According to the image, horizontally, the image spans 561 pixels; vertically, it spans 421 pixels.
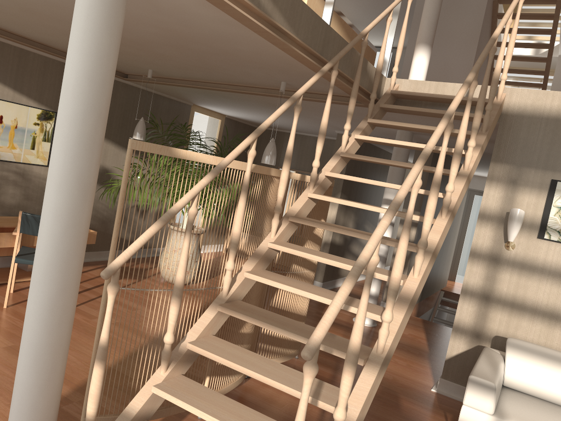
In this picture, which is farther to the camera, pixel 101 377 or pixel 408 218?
pixel 408 218

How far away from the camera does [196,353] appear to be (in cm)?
259

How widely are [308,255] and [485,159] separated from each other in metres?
5.29

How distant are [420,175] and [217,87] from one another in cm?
373

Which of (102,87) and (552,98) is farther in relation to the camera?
(552,98)

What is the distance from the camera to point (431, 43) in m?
5.73

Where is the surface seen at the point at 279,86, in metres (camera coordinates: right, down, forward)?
(-0.01, -1.26, 4.93)

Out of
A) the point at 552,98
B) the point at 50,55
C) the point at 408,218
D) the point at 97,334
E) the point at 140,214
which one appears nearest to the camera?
the point at 408,218

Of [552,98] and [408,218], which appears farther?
[552,98]

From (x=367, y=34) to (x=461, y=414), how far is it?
278cm

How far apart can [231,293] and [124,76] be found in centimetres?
441

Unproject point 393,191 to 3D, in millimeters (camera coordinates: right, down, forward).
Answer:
(1353, -234, 5841)

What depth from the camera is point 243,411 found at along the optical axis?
2254 mm

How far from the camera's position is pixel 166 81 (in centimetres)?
587

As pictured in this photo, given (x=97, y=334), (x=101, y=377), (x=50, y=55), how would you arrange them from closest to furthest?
(x=101, y=377)
(x=97, y=334)
(x=50, y=55)

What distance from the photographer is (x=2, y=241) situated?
14.8 feet

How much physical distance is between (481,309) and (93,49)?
11.9ft

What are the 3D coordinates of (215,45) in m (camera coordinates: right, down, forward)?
(-0.50, -1.26, 3.73)

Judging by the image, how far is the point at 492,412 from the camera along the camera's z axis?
10.1 ft

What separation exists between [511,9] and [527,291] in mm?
2203

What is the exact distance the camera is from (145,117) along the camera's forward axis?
673cm

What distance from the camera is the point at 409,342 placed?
560 cm

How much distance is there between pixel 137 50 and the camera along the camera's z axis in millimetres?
4508
